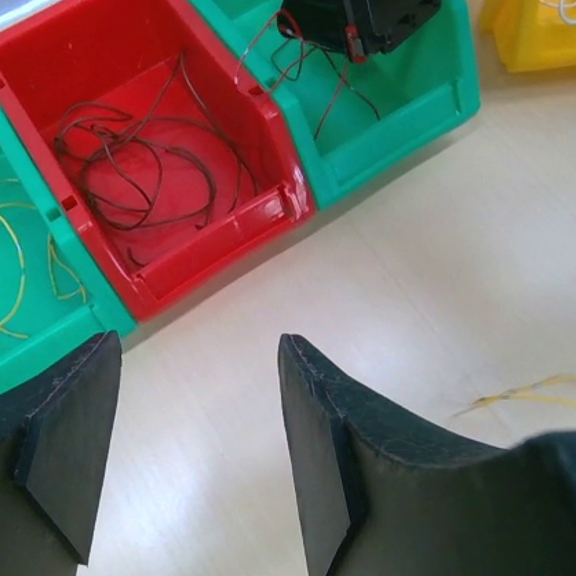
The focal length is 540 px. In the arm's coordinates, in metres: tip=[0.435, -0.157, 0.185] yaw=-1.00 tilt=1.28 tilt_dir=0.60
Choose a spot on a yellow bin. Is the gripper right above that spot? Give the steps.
Yellow bin: pixel (538, 39)
Where the gripper would land: (240, 426)
Error right in the image ~ 0.188 m
Error up in the image ~ 0.218 m
Image right, in the arm's axes = (cos(yaw), sin(yaw)) = (cos(-1.00), sin(-1.00)) = (0.540, -0.841)
Image up, in the arm's axes = (-sin(yaw), cos(yaw)) = (0.841, 0.540)
Move = error right * image right + error up * image up = 0.188 * (0.540, -0.841) + 0.218 * (0.841, 0.540) = (0.285, -0.040) m
Target = tip + move = (0.435, -0.157) + (0.285, -0.040) = (0.720, -0.197) m
Length of the move = sqrt(0.285**2 + (-0.040)**2) = 0.288 m
Lined up (within 0.02 m)? 0.288 >= 0.02, so no
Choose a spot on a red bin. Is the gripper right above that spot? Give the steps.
Red bin: pixel (99, 53)
Where the gripper would land: (240, 426)
Error right in the image ~ -0.084 m
Error up in the image ~ 0.231 m
Image right, in the arm's axes = (cos(yaw), sin(yaw)) = (cos(-1.00), sin(-1.00)) = (0.540, -0.841)
Image up, in the arm's axes = (-sin(yaw), cos(yaw)) = (0.841, 0.540)
Move = error right * image right + error up * image up = -0.084 * (0.540, -0.841) + 0.231 * (0.841, 0.540) = (0.149, 0.195) m
Target = tip + move = (0.435, -0.157) + (0.149, 0.195) = (0.584, 0.038) m
Length of the move = sqrt(0.149**2 + 0.195**2) = 0.245 m
Lined up (within 0.02 m)? 0.245 >= 0.02, so no
